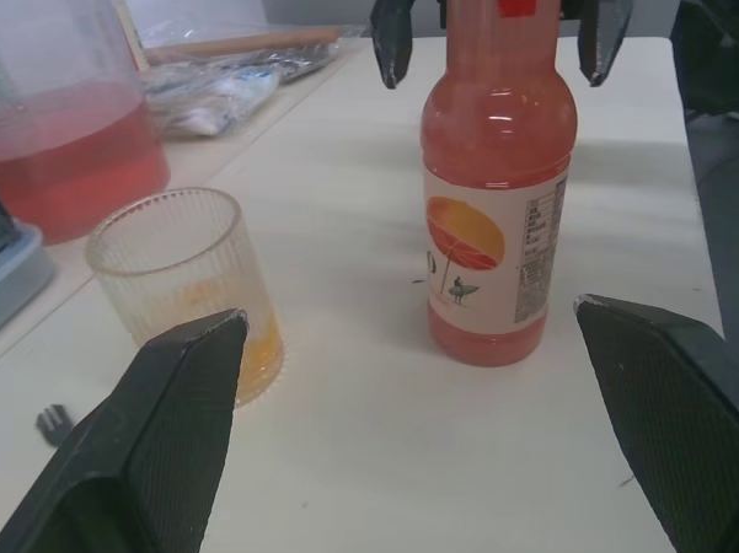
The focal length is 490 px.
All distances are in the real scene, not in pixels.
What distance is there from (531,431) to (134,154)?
0.361 meters

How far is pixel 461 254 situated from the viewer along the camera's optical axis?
0.214 meters

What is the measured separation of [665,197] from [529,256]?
18.9 centimetres

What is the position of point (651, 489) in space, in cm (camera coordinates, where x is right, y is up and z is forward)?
(4.4, -3.4, 7.6)

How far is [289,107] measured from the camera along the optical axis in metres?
0.547

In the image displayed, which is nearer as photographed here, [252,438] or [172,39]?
[252,438]

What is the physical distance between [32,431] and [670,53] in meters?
0.668

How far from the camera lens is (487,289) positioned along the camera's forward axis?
0.219m

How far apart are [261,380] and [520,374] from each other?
129 mm

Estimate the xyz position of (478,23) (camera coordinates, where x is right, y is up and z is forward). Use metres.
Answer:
(0.038, 0.088, 0.167)

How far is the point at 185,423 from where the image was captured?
0.069 metres

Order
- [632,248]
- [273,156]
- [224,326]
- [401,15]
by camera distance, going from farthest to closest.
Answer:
[273,156] > [632,248] > [401,15] > [224,326]

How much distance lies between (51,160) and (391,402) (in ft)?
0.994

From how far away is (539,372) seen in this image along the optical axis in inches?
9.26

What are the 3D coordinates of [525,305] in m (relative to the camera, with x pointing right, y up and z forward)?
(0.073, -0.014, 0.229)

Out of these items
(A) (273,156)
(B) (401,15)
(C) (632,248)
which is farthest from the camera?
(A) (273,156)

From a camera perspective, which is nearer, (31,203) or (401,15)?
(401,15)

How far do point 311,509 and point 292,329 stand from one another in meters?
0.108

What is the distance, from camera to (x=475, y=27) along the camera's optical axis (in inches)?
6.63

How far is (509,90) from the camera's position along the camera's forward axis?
17.8cm

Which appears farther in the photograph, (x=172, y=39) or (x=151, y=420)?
(x=172, y=39)

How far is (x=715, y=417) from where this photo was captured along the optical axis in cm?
6.2

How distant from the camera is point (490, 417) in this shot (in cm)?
22.0
